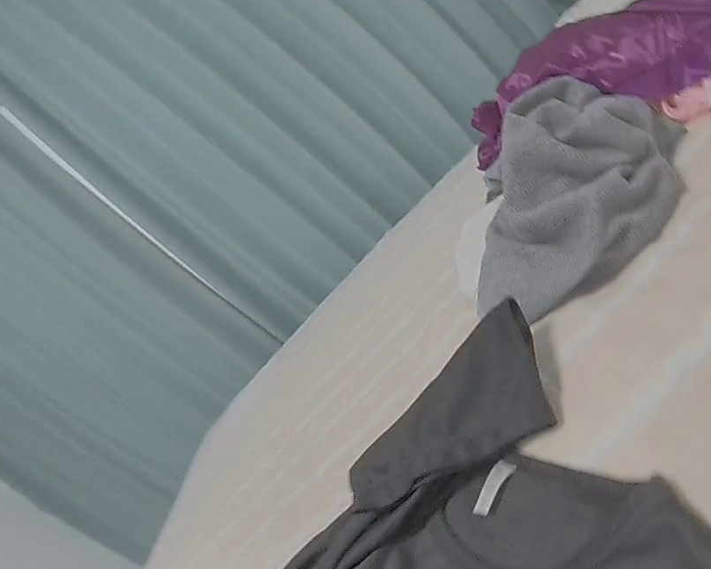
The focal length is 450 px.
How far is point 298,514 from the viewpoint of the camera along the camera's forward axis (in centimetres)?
40.3

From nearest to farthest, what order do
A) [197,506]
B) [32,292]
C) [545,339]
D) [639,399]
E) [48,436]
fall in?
[639,399] → [545,339] → [197,506] → [32,292] → [48,436]

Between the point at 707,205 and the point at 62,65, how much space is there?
1.887m

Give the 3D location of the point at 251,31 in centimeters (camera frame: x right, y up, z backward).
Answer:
(-34.4, 82.2, -143.4)

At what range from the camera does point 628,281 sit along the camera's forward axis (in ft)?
0.853

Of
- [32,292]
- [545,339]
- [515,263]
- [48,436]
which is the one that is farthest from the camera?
[48,436]

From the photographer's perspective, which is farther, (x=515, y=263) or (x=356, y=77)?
(x=356, y=77)

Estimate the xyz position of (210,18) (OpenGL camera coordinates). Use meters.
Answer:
(-0.479, 0.872, -1.422)

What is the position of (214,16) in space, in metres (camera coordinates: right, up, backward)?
(-0.466, 0.880, -1.421)

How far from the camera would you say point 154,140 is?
1529 mm

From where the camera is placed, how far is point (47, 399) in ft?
5.963

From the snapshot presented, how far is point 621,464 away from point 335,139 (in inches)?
57.97

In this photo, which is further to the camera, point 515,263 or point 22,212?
point 22,212

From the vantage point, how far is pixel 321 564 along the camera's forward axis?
0.267 metres

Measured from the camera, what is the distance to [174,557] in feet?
2.350

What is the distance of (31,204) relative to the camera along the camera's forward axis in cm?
158.5

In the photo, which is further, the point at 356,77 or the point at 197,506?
the point at 356,77

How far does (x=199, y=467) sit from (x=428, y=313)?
2.982 feet

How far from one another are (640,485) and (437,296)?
389 millimetres

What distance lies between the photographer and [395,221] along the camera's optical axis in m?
1.582

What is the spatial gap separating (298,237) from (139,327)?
71.9cm

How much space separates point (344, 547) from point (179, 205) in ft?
4.999

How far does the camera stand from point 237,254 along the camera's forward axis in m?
1.630
